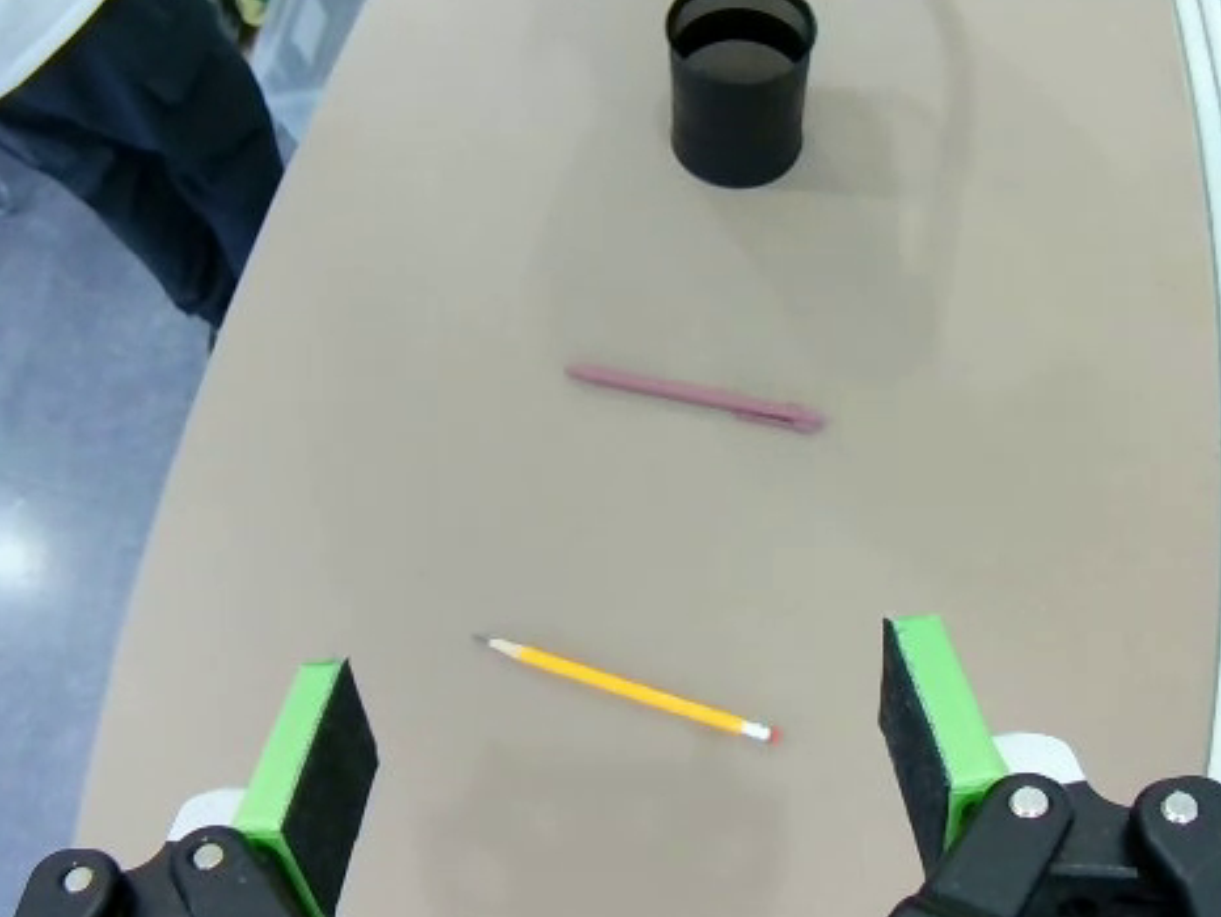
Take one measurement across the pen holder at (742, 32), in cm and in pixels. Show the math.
Physical size ≈ 7.1 cm
Edges: (674, 81), (805, 81)
Apparent size = 805 − 674 = 131 px
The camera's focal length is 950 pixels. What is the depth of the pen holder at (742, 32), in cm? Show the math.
Distance from the camera = focal length × physical size / apparent size = 950 × 7.1 / 131 = 51.5 cm
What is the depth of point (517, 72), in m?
0.610
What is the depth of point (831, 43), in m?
0.598
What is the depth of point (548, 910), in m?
0.424
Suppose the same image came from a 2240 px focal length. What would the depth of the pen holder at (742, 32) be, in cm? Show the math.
Distance from the camera = focal length × physical size / apparent size = 2240 × 7.1 / 131 = 121.4 cm
